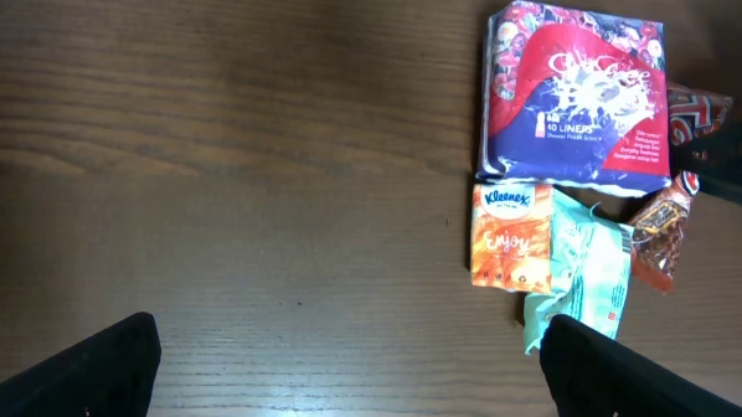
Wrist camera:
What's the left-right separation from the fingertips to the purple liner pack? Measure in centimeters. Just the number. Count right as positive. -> 15.0
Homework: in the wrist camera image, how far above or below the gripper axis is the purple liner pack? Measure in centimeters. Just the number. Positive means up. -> 1.4
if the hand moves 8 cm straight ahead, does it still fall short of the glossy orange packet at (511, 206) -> Yes
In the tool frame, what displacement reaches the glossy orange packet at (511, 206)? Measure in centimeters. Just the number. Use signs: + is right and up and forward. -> [11.4, -5.9, 17.8]
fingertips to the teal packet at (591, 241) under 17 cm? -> No
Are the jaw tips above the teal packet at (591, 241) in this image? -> No
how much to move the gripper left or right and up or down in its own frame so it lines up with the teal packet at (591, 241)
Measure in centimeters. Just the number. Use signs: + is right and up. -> [17.3, -8.3]
